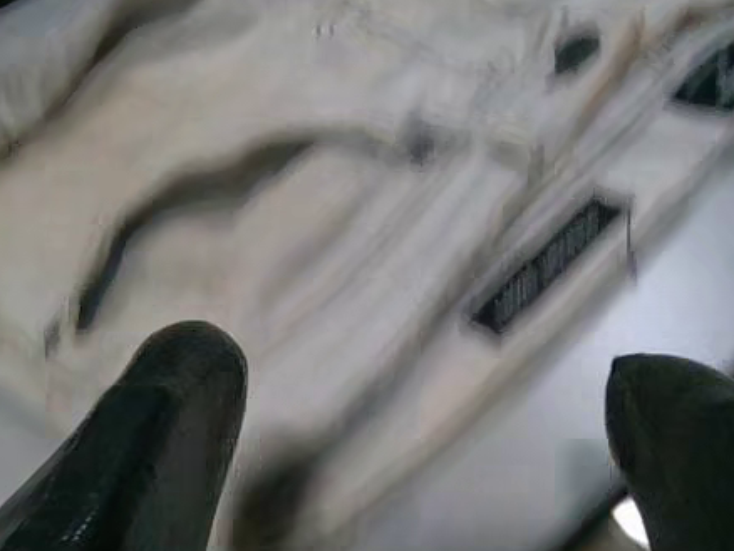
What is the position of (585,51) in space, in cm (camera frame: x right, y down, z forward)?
(7.3, -7.5, 23.0)

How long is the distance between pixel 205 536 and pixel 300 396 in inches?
3.02

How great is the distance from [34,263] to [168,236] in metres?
0.062

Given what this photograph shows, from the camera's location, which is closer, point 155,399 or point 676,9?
point 155,399

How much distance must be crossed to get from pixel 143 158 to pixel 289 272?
0.410ft

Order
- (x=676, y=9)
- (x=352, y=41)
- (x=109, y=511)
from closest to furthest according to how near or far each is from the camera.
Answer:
(x=109, y=511) → (x=676, y=9) → (x=352, y=41)

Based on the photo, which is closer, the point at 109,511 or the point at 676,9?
the point at 109,511

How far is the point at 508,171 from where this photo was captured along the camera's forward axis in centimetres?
20.2

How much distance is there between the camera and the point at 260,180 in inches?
9.32

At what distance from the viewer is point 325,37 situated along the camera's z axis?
0.311m

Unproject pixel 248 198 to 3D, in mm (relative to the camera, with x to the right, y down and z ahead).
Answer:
(-39, -26, 230)

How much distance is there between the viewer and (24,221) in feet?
0.928

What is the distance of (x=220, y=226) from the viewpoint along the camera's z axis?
0.221m

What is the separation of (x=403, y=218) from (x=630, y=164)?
0.218 feet

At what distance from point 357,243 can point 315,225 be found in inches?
0.70

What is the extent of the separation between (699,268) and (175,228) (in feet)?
0.514

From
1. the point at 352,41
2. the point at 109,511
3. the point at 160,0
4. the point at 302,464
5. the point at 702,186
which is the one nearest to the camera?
the point at 109,511

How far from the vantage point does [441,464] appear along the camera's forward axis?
0.149 metres

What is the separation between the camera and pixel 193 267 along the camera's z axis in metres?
0.211

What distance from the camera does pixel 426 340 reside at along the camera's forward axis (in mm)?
171

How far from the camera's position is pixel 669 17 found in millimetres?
234

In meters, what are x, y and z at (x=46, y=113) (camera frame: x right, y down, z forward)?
(-0.164, -0.083, 0.355)

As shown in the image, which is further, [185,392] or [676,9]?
[676,9]
